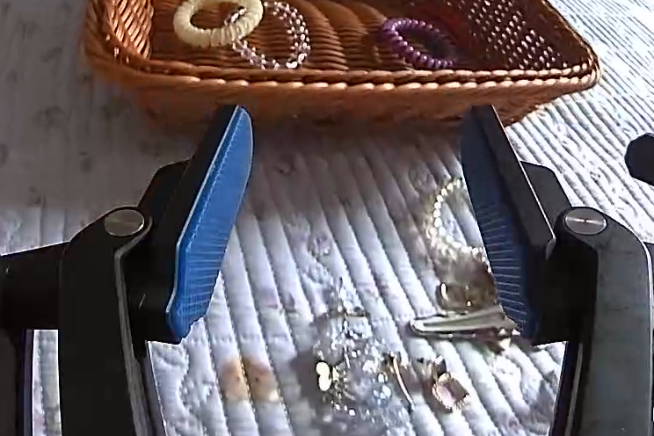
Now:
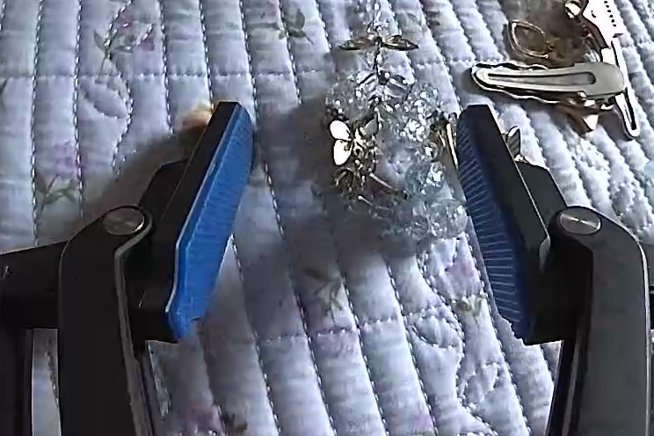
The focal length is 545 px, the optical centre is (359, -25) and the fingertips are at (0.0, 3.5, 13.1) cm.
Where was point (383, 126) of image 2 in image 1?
[350, 365]
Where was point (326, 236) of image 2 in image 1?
[318, 430]
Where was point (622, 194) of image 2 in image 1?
[531, 390]
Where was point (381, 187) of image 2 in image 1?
[352, 401]
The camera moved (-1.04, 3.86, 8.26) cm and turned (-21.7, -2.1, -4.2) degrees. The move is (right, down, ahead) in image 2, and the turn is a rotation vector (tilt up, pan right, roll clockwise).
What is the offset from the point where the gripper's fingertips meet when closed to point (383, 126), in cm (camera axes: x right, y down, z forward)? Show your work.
Same point in image 1: (350, 365)
Lens distortion: too large to triangulate
Estimated depth ≈ 13.4 cm
Right of the camera = (x − centre x) × depth / focal length = (383 − 359) × 13.4 / 545 = 0.6 cm
Down from the camera = (y − centre y) × depth / focal length = (126 − (-25)) × 13.4 / 545 = 3.7 cm
From the fingertips = (right, down, depth) − fingertips = (0.6, 3.7, 13.4) − (0.0, 3.5, 13.1) = (0.6, 0.2, 0.3) cm
Between the fingers? yes
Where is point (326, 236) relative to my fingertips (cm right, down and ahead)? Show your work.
Same point in image 1: (318, 430)
Lens distortion: too large to triangulate
Estimated depth ≈ 11.3 cm
Right of the camera ≈ -0.8 cm
Down from the camera ≈ 5.9 cm
From the fingertips = (right, down, depth) − fingertips = (-0.8, 5.9, 11.3) − (0.0, 3.5, 13.1) = (-0.8, 2.4, -1.8) cm
Between the fingers? no
